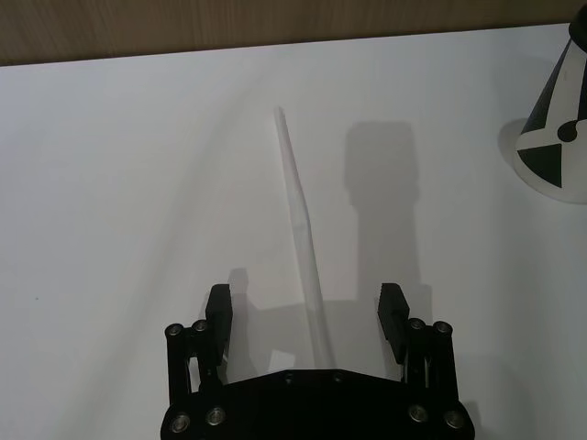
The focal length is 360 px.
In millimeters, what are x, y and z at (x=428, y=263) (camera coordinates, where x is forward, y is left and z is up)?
(203, -77, -24)

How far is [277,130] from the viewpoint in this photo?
0.894 feet

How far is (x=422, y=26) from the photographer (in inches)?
15.19

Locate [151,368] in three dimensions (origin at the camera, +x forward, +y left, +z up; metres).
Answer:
(0.162, 0.064, -0.067)

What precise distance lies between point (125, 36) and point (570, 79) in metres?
0.333

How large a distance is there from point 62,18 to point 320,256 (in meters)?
0.289

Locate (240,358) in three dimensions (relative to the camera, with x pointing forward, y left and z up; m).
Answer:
(0.167, 0.024, -0.064)

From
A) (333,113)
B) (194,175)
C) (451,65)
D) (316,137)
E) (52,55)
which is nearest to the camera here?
(194,175)

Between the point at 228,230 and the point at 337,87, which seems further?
the point at 337,87

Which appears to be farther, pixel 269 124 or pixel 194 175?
pixel 269 124

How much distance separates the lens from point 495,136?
0.282 m

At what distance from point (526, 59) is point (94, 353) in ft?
1.466

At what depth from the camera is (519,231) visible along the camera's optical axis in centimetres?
22.1

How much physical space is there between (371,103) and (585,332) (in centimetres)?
21.4

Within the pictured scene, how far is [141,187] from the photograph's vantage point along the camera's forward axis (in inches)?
9.10

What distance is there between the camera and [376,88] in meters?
0.317

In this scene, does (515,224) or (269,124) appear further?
(269,124)

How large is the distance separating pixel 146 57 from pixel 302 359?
11.90 inches

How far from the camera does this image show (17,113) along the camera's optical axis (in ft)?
0.886

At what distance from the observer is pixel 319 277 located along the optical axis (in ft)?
0.641

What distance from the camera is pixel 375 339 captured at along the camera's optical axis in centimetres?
17.4

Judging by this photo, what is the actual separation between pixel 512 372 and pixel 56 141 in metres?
0.311

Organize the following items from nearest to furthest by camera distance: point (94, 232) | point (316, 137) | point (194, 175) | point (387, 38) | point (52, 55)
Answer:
point (94, 232), point (194, 175), point (316, 137), point (52, 55), point (387, 38)
